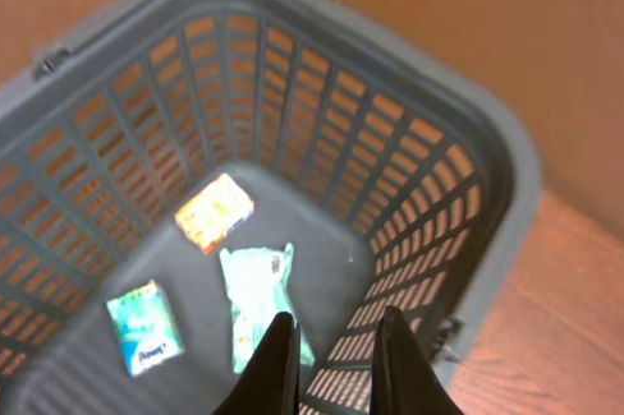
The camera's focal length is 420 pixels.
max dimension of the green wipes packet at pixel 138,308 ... 0.074 m
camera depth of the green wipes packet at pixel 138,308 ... 0.398 m
